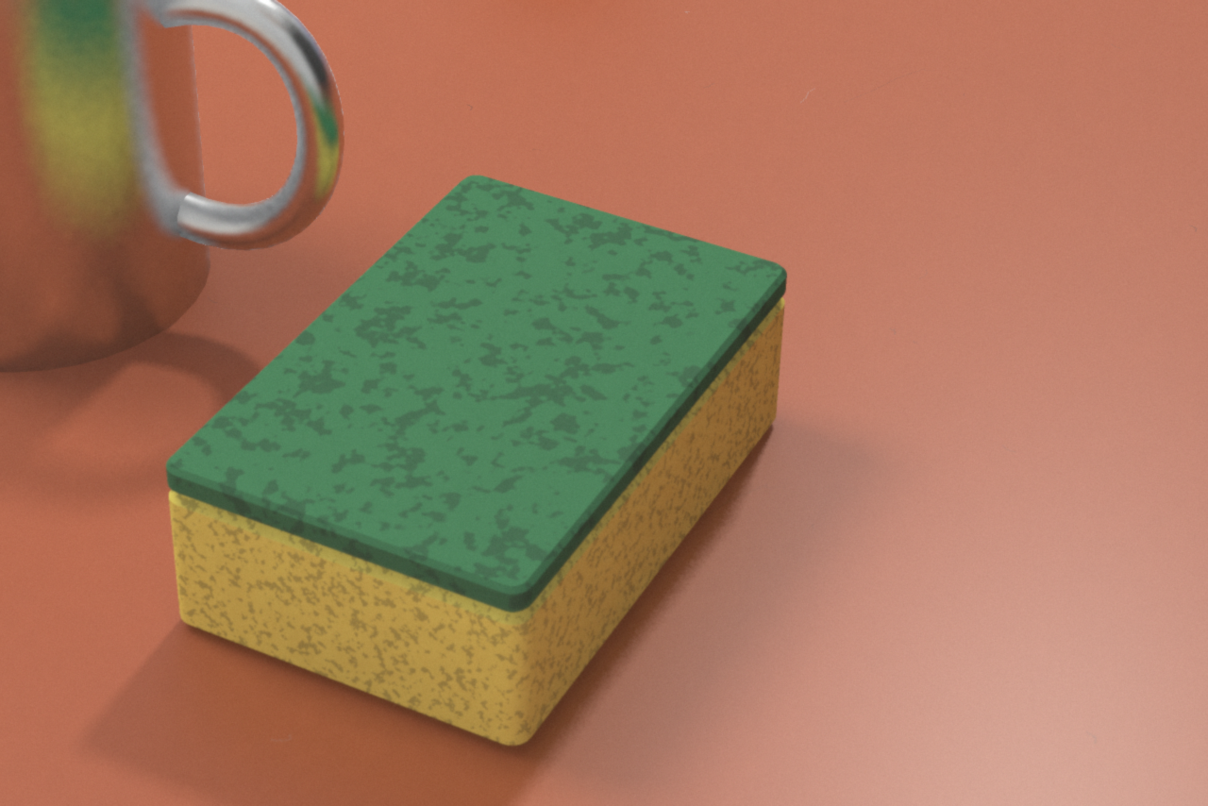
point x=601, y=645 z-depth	501 millimetres.
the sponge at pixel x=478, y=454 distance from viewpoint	487 millimetres.
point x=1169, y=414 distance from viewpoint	566 millimetres.
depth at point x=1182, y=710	493 millimetres.
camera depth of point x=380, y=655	482 millimetres.
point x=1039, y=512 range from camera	539 millimetres.
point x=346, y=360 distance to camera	509 millimetres.
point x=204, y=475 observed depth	480 millimetres.
